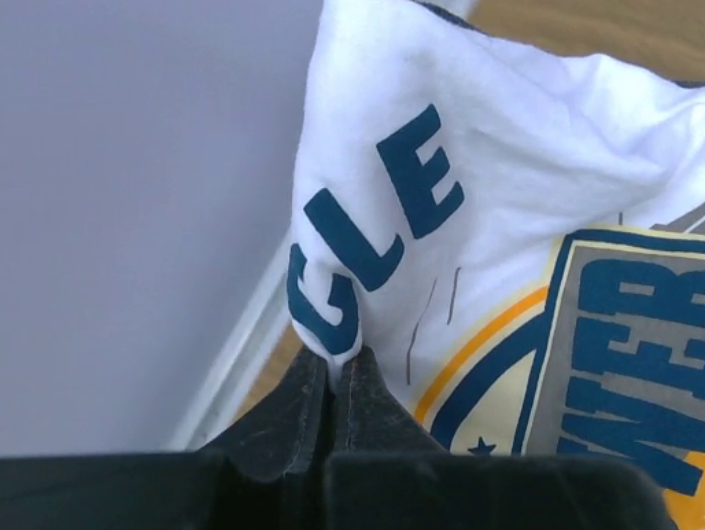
Pixel <465, 494> has a depth from the camera of 3 cm.
In this image, the depth of pixel <497, 257> is roughly 15 cm.
By my estimate, pixel <33, 297> is 19 cm from the camera.
The z-distance from the camera to pixel <253, 83> is 21 cm.
Measured from the camera, the closer of pixel <2, 280> and pixel <372, 161> is pixel <372, 161>.
The camera sees pixel <561, 326> at a depth of 15 cm.
The actual distance between pixel <465, 494> and pixel <497, 257> is close to 12 cm.
